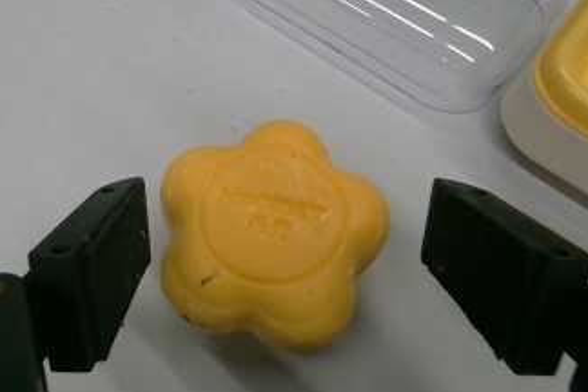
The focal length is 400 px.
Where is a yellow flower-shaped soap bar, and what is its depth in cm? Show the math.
Pixel: (276, 218)
Edges: (163, 204), (375, 256)
Span in pixels = √((375 - 163)² + (256 - 204)²) = 218 px
Actual span ≈ 5.8 cm
Depth = focal length × actual span / span in pixels = 400 × 5.8 / 218 = 10.6 cm
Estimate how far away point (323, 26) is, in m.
0.179
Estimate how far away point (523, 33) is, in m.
0.177
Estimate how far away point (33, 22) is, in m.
0.177
